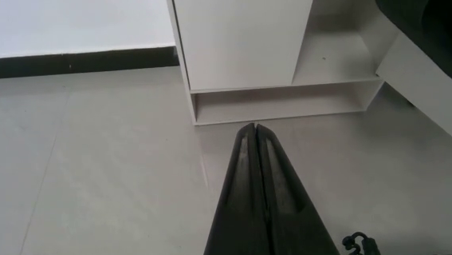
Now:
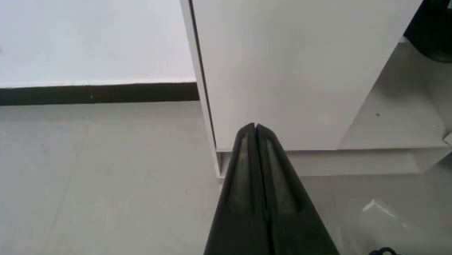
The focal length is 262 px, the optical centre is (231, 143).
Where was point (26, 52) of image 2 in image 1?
[3, 20]
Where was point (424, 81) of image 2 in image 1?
[358, 30]
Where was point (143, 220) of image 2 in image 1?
[130, 164]
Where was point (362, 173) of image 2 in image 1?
[316, 112]
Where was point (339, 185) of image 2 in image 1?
[299, 123]
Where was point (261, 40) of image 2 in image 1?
out of view
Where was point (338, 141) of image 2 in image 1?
[291, 76]
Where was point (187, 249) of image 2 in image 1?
[172, 182]
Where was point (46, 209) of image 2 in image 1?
[36, 164]
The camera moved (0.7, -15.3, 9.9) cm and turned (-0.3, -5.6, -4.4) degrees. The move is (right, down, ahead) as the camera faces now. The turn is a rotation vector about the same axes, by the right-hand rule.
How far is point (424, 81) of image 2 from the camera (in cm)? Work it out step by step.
Same point in image 1: (358, 30)
Lens distortion: small
With the camera's turn undone = (358, 30) rotated by (0.3, 5.6, 4.4) degrees = (401, 34)
Shift in y = 34 - 81 = -47 px
Pixels from centre = 34 - 143 = -109 px
Depth = (focal length * move down - pixels from centre * move ahead) / shift = (262 * (-15.3) - (-109) * 9.9) / (-47) = (-4008.6 - (-1079.1)) / (-47) = -2929.5 / (-47) = 62.3 cm
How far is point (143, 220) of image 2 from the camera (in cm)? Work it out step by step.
Same point in image 1: (130, 164)
Lens distortion: small
With the camera's turn undone = (130, 164) rotated by (0.3, 5.6, 4.4) degrees = (157, 155)
Shift in y = 155 - 220 = -65 px
Pixels from centre = 155 - 143 = 12 px
Depth = (focal length * move down - pixels from centre * move ahead) / shift = (262 * (-15.3) - 12 * 9.9) / (-65) = (-4008.6 - 118.8) / (-65) = -4127.4 / (-65) = 63.5 cm
